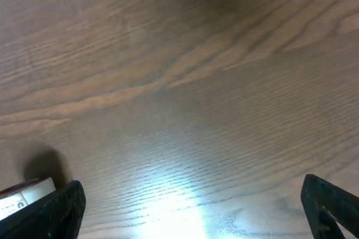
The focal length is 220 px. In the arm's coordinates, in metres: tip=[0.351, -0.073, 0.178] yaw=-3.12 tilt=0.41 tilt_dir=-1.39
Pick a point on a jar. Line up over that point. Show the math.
Jar: at (17, 198)
Spot straight below the gripper: (198, 142)
Gap right in the picture ≈ -0.198 m
Gap up in the picture ≈ -0.058 m
Picture right, in the arm's axes = (cos(yaw), sin(yaw)) = (cos(-3.12), sin(-3.12)) = (-1.000, -0.022)
Picture up, in the arm's axes = (-sin(yaw), cos(yaw)) = (0.022, -1.000)
Move = gap right × picture right + gap up × picture up = -0.198 × (-1.000, -0.022) + (-0.058) × (0.022, -1.000) = (0.197, 0.062) m
Goal = tip + move = (0.351, -0.073) + (0.197, 0.062) = (0.548, -0.011) m
Length of the move = √(0.197² + 0.062²) = 0.207 m
Lined up already (within 0.02 m)? 0.207 ≥ 0.02, so no
